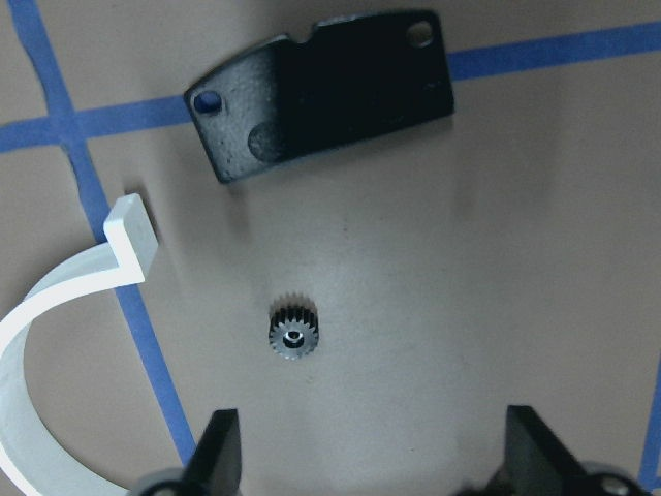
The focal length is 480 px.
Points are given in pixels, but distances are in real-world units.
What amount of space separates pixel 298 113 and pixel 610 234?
14.1 centimetres

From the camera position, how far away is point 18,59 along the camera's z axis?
16.3 cm

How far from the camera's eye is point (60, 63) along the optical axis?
6.47 inches

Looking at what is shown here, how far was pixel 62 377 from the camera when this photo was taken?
0.219 metres

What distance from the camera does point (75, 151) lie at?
177 mm

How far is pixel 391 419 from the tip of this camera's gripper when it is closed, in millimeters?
86

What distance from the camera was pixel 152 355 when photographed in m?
0.216

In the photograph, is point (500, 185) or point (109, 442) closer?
point (500, 185)

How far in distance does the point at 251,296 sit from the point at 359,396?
0.246 ft

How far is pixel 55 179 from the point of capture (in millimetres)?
181

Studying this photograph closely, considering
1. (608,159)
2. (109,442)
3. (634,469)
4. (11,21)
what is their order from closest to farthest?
(11,21)
(608,159)
(109,442)
(634,469)

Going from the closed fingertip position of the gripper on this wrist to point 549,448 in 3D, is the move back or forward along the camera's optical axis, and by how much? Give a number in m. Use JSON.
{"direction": "back", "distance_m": 0.041}

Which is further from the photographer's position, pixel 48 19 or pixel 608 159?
pixel 608 159

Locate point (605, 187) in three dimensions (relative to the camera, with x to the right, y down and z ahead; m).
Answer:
(0.110, -0.025, 0.194)

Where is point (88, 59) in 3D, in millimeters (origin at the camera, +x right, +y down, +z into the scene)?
(-84, -65, 164)

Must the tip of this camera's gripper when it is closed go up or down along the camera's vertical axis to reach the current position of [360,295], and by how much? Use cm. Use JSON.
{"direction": "up", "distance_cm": 3.8}

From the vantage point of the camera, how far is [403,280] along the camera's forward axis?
207 millimetres

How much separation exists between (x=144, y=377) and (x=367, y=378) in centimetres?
10.4

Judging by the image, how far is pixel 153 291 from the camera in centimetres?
20.3

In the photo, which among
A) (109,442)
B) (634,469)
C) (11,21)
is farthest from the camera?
(634,469)

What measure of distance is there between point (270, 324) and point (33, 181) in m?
0.108

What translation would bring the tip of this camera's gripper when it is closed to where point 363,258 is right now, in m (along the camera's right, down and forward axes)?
(0.000, -0.054, 0.041)

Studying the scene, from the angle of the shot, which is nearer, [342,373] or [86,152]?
[86,152]

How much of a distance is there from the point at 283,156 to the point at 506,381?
15.5cm

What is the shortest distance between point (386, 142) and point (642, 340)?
0.160 m

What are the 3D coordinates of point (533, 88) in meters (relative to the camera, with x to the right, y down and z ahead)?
(0.074, -0.059, 0.176)

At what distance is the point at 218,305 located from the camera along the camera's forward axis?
20.7 centimetres
